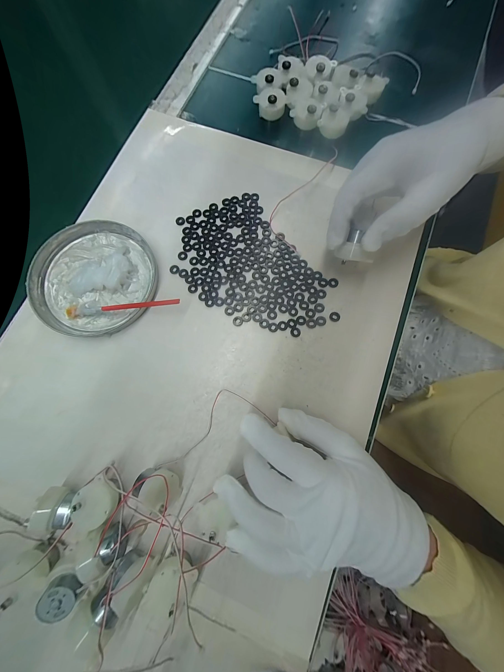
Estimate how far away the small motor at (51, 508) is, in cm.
18.5
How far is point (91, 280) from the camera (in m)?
0.233
